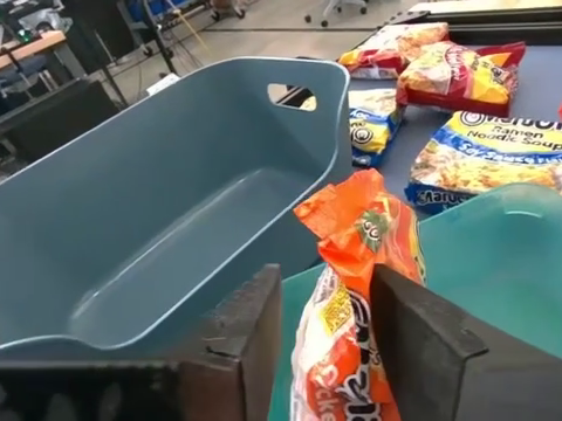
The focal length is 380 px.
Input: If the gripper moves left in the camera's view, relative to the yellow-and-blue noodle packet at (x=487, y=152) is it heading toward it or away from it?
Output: Away from it
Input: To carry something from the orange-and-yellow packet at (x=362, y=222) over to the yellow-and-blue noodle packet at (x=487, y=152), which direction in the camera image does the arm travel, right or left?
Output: Right
